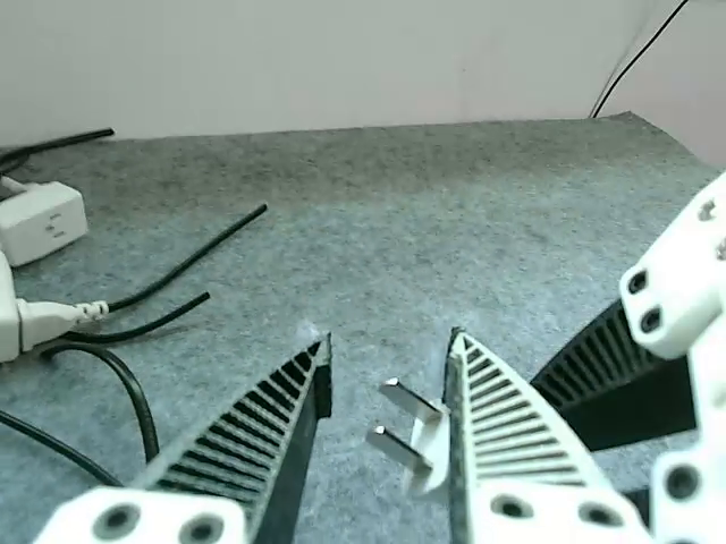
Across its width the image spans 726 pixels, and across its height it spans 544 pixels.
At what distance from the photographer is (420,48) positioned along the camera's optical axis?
0.47 m

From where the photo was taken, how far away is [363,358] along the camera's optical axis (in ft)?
0.91

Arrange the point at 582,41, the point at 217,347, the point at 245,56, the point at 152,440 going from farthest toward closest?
the point at 582,41 > the point at 245,56 > the point at 217,347 > the point at 152,440

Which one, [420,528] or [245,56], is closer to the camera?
[420,528]

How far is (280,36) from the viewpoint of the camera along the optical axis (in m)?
0.41

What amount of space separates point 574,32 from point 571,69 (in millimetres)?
40

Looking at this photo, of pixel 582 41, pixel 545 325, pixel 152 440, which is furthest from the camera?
pixel 582 41

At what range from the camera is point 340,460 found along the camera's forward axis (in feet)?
0.75

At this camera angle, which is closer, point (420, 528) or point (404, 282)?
point (420, 528)

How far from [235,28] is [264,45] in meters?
0.03

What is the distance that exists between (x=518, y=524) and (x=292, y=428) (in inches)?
1.75

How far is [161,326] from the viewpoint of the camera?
267 mm

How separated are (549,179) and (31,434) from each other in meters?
0.45

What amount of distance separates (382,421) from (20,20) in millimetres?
339

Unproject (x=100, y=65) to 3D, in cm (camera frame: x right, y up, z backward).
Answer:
(-18.5, 14.7, -36.2)

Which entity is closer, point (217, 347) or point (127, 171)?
point (217, 347)

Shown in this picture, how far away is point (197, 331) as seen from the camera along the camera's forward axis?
0.27 m

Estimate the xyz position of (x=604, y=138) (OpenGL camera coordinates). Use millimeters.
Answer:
(277, 155, -592)

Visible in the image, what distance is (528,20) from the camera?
488 millimetres

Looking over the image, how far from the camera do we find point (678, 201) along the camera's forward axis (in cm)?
49.6

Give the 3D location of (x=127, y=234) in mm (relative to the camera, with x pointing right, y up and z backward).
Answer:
(-145, 24, -317)

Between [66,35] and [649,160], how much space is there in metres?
0.56

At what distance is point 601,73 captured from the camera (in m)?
0.56
